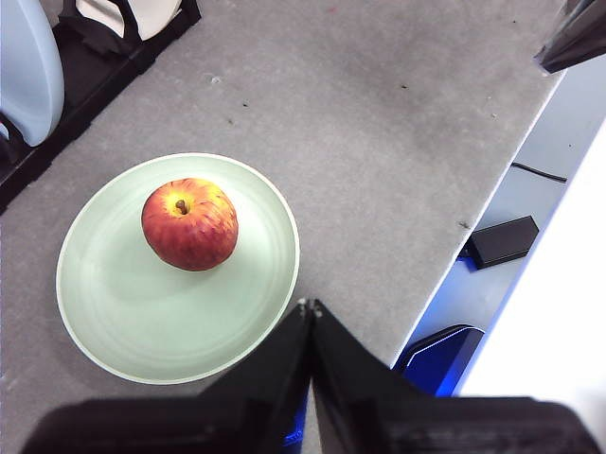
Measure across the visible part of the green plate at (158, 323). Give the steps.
Actual span ≈ 20.0 cm
Edge pixels: (88, 357), (266, 179)
Apparent span = √((266 − 88)² + (357 − 179)²) = 252 px
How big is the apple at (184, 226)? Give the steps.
Actual span ≈ 6.7 cm
Edge pixels: (144, 234), (235, 216)
Apparent span = √((235 − 144)² + (234 − 216)²) = 93 px
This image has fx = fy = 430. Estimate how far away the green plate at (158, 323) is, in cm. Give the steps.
Distance = focal length × actual span / apparent span = 430 × 20.0 / 252 = 34.1 cm
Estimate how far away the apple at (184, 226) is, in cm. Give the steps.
Distance = focal length × actual span / apparent span = 430 × 6.7 / 93 = 31.0 cm
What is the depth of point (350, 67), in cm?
46.0
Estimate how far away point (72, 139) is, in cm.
43.5
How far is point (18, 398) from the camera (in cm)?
34.3
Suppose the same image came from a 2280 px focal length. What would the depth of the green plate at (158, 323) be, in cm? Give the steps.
Distance = focal length × actual span / apparent span = 2280 × 20.0 / 252 = 181.0 cm
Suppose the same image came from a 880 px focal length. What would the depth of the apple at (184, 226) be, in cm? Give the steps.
Distance = focal length × actual span / apparent span = 880 × 6.7 / 93 = 63.4 cm
